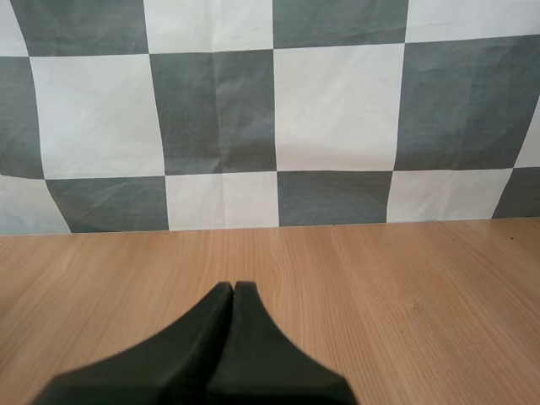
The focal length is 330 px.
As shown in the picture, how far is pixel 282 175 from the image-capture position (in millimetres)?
455

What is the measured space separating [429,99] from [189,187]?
1.098ft

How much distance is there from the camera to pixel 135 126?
1.427ft

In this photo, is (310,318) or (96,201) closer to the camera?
(310,318)

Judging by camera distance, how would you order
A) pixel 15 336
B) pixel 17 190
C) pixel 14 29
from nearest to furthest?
pixel 15 336
pixel 14 29
pixel 17 190

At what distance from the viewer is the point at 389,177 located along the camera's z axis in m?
0.45

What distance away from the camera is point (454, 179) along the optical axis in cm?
44.4

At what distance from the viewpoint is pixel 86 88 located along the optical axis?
419 millimetres

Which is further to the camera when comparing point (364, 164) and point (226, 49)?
point (364, 164)

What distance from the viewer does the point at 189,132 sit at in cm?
43.9

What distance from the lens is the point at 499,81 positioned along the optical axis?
1.297 feet

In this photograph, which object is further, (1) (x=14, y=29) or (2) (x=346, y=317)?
(1) (x=14, y=29)

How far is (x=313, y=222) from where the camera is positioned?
47.3 cm

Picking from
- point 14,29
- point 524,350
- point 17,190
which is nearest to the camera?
point 524,350

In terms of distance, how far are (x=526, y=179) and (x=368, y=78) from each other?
26.5 centimetres

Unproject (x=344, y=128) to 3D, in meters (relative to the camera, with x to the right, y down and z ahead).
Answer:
(0.095, -0.101, 0.426)

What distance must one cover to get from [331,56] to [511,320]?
13.49 inches

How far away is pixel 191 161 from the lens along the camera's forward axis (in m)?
0.45

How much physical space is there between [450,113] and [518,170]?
133mm

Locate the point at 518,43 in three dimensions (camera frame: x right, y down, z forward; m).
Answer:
(0.290, -0.191, 0.382)

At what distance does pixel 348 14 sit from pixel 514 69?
212 mm

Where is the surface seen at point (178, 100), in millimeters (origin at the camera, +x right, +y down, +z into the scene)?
(-122, -137, 426)

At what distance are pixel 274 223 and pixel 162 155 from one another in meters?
0.18
